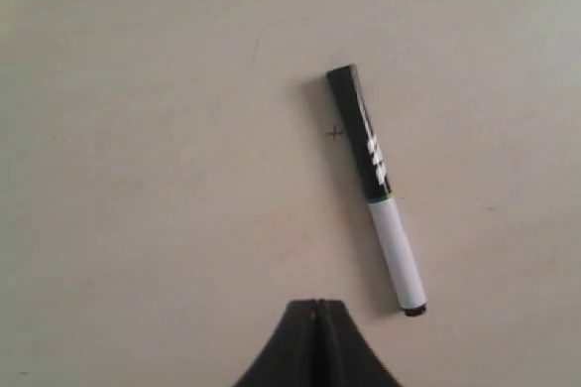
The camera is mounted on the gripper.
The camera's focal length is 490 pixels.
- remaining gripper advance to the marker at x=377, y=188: 0.163 m
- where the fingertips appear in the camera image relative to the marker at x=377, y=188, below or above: Below
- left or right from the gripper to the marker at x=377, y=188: Right
